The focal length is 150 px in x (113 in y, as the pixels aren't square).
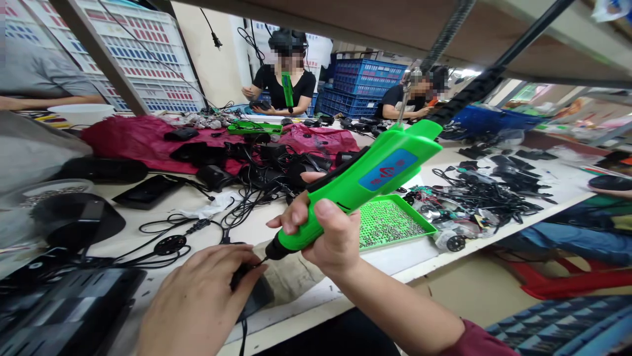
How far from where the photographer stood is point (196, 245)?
11.39 inches

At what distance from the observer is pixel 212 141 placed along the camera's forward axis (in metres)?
0.65

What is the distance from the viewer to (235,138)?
710 millimetres

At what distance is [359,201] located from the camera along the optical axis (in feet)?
0.39

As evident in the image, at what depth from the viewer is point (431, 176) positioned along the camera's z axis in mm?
640

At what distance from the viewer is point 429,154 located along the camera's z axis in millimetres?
94

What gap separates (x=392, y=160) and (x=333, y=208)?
59mm

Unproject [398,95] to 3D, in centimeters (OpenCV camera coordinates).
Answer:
(69.9, -93.6, 129.4)

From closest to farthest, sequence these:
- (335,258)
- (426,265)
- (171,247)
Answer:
(335,258)
(171,247)
(426,265)

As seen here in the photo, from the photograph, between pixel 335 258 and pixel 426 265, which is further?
pixel 426 265

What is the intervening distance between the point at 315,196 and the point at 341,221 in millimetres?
35

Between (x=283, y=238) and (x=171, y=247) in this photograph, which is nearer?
(x=283, y=238)

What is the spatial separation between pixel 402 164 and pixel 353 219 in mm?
81

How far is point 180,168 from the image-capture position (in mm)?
467

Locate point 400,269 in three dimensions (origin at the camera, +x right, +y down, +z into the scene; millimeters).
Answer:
(165, 229, 298)

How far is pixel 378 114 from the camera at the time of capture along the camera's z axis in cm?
150.0

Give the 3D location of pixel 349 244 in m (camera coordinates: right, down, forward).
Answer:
(0.028, 0.069, 0.125)

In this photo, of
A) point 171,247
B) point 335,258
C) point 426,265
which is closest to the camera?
point 335,258

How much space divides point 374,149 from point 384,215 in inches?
14.34

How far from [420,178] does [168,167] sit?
88.2 centimetres

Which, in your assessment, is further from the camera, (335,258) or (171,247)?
(171,247)

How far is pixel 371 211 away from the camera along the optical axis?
0.41 metres

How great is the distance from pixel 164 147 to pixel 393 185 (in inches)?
29.53
